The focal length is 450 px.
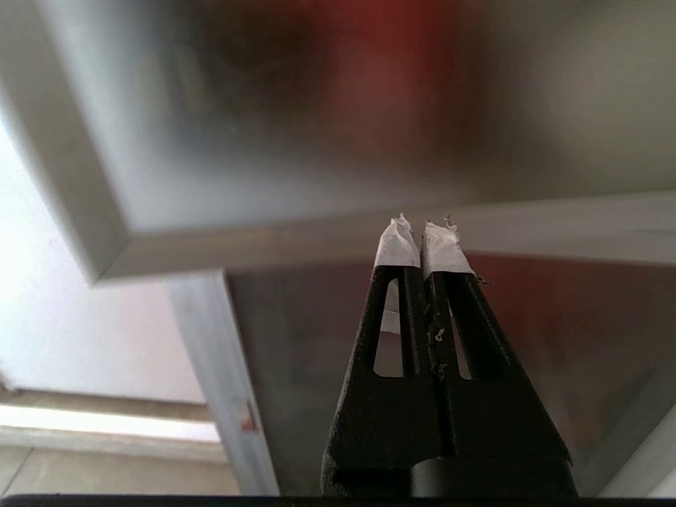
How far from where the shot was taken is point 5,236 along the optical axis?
2.642 feet

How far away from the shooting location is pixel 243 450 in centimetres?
72.8

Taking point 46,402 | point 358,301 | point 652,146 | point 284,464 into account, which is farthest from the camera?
point 46,402

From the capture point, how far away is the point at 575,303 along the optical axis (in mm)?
447

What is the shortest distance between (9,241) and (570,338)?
2.906ft

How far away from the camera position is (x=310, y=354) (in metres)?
0.560

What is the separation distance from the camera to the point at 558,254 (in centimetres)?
40.8

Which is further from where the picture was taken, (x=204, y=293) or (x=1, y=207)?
(x=1, y=207)

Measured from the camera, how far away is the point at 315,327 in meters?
0.524

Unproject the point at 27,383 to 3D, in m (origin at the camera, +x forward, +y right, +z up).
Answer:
(1.112, -0.722, -0.304)

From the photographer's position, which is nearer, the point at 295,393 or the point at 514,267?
the point at 514,267

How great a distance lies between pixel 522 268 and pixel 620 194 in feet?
0.357

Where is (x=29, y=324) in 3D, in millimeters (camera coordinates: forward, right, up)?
(961, -619, -143)

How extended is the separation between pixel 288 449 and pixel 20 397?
0.788 m

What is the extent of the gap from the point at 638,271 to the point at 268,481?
67.9 cm

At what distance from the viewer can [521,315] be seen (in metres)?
0.469

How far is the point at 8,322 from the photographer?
0.966 meters

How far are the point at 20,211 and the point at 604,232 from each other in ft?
2.748

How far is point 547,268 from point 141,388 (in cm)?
96.2

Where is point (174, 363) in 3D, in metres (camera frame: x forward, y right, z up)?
(0.990, -0.344, -0.234)

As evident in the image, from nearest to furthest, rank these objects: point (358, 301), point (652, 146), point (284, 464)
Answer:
1. point (652, 146)
2. point (358, 301)
3. point (284, 464)

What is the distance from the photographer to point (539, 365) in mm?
518

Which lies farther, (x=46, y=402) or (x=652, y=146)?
(x=46, y=402)
